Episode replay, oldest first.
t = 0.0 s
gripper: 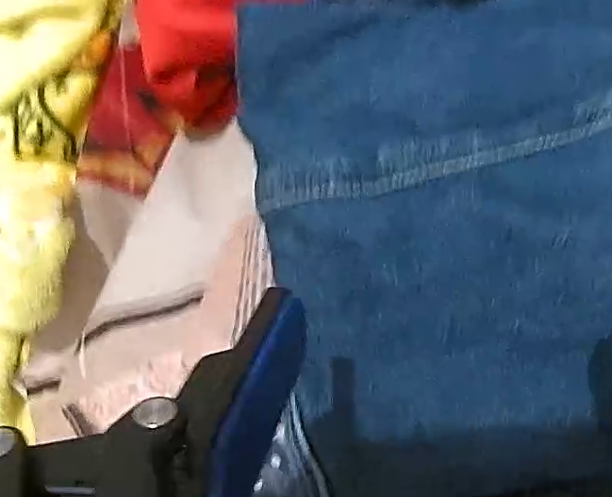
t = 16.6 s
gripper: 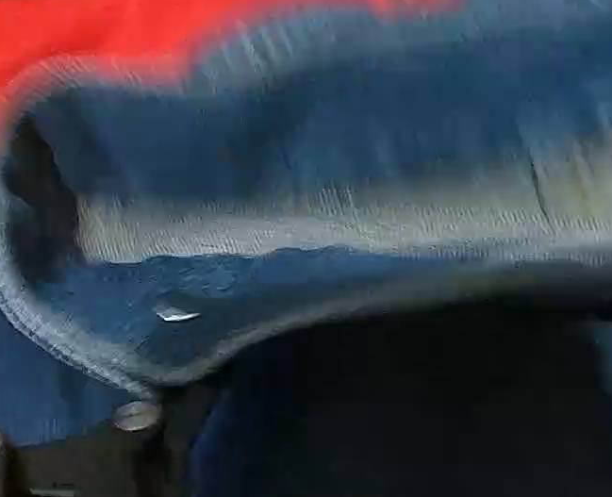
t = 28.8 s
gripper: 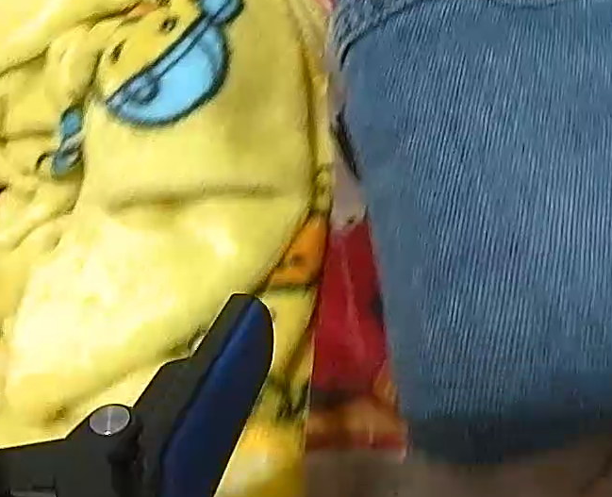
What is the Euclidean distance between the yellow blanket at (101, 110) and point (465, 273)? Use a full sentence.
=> The actual distance between the yellow blanket at (101, 110) and point (465, 273) is close to 150mm.
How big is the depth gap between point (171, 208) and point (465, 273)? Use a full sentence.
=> The additional distance from the camera to point (171, 208), beyond point (465, 273), is 78mm.
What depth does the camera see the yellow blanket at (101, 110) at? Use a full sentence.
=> From where the picture was taken, the yellow blanket at (101, 110) is about 208mm away.
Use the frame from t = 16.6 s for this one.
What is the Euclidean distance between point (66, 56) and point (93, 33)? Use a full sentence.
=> The distance of point (66, 56) from point (93, 33) is about 13mm.
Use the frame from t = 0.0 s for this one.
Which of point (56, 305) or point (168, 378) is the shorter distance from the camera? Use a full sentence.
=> Of point (56, 305) and point (168, 378), the shallower in depth is point (168, 378).
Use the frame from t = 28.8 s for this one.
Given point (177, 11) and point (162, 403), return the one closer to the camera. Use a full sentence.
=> Checking point (177, 11) against point (162, 403), the one with less depth is point (162, 403).
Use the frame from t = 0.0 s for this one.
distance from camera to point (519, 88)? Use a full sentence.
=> Seen from the camera, point (519, 88) lies at a depth of 187mm.
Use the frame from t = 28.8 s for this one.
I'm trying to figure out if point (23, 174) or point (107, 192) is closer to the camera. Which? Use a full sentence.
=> Out of point (23, 174) and point (107, 192), closest to the camera is point (107, 192).
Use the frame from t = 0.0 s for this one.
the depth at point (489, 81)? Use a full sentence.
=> The distance between the lens and point (489, 81) is 195mm.
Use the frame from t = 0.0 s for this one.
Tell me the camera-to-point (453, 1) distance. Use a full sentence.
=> The distance from the camera to point (453, 1) is 225mm.
